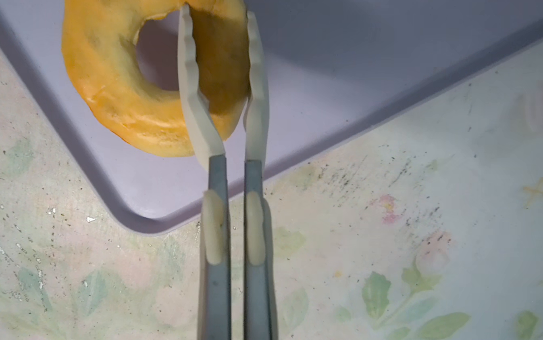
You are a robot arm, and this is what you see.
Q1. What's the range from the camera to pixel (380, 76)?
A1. approx. 21.7 centimetres

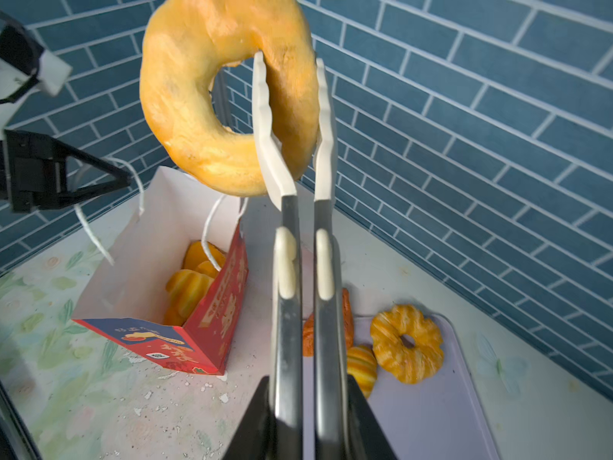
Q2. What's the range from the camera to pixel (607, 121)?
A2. approx. 33.0 centimetres

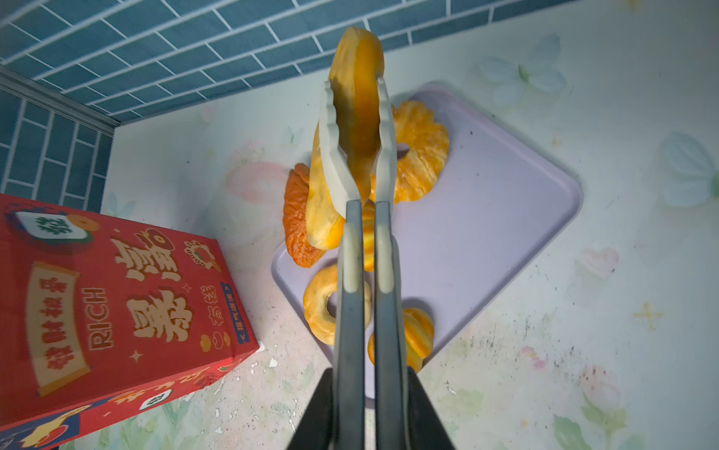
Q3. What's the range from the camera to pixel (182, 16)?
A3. approx. 40.0 centimetres

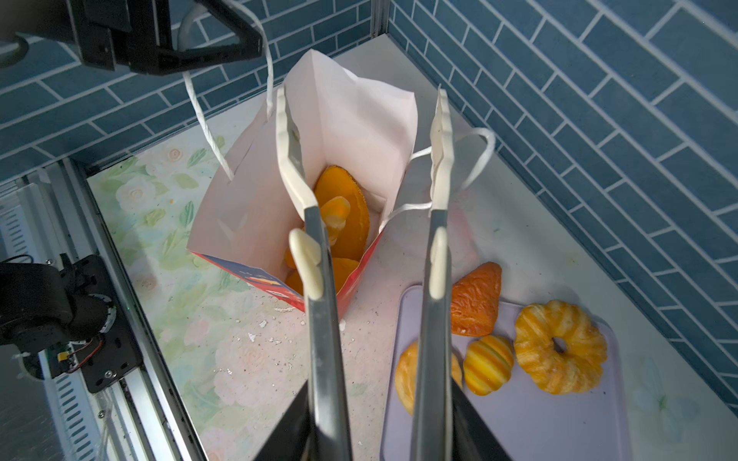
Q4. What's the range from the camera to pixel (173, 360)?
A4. approx. 40.7 centimetres

